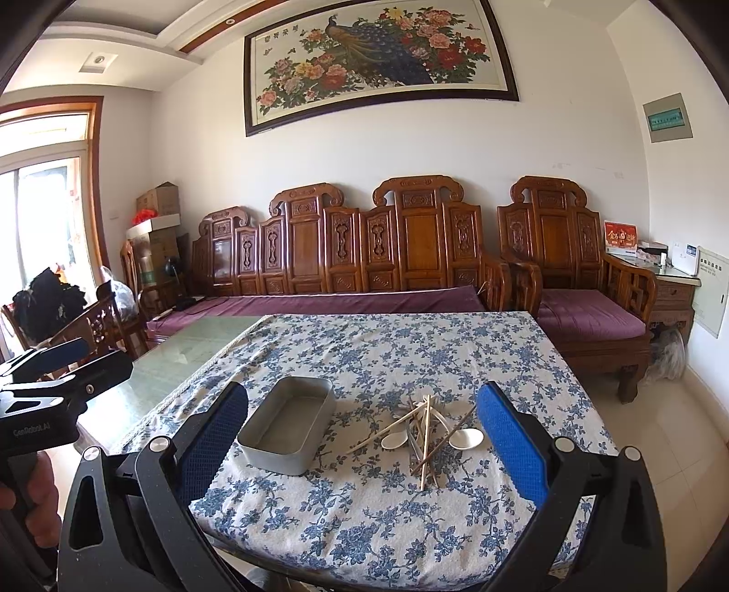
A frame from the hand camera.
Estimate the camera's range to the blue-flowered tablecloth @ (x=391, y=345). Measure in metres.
About 0.76 metres.

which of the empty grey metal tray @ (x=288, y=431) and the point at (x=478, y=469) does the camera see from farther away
The empty grey metal tray @ (x=288, y=431).

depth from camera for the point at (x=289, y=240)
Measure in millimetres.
About 1725 millimetres.

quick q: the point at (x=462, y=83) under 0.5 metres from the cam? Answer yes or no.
No.

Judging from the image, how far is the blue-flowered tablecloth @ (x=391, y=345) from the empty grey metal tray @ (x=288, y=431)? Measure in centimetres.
About 38 centimetres.

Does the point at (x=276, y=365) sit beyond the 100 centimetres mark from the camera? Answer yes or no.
No.

